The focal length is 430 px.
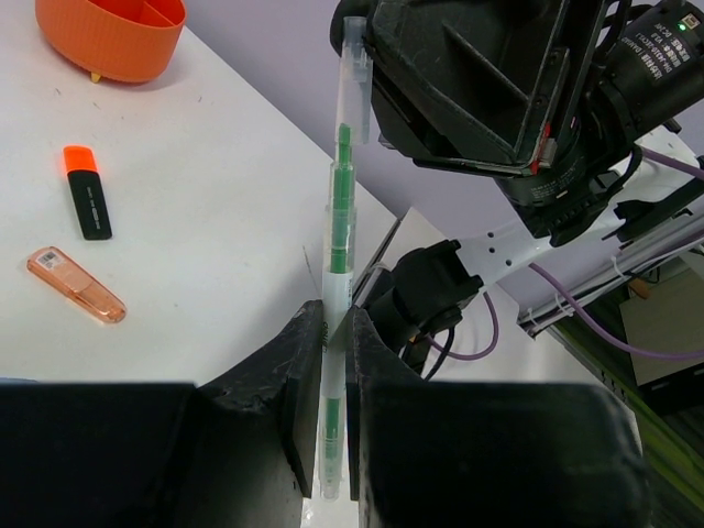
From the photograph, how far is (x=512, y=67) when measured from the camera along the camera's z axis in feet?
0.545

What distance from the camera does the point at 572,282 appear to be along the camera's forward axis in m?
0.723

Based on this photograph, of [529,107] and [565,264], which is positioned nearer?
[529,107]

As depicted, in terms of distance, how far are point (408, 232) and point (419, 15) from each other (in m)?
0.598

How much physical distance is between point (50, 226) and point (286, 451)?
403mm

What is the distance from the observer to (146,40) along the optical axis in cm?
48.2

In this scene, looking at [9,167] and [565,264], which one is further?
[565,264]

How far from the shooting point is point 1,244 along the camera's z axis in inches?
13.77

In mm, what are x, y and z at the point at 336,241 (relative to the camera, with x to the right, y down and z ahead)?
(-5, -8, 135)

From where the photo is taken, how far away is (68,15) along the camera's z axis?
44.6 centimetres

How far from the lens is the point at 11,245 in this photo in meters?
0.354

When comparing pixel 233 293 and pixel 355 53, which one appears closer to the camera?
pixel 355 53

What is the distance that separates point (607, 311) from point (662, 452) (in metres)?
1.174

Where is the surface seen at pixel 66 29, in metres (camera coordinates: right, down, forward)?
(-0.305, -0.255, 0.456)

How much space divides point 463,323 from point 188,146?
1.522 feet

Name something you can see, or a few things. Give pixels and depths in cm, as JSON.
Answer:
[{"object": "green core", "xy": [342, 187], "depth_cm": 13.1}]

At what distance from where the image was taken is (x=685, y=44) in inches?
8.24

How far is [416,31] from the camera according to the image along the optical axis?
122mm
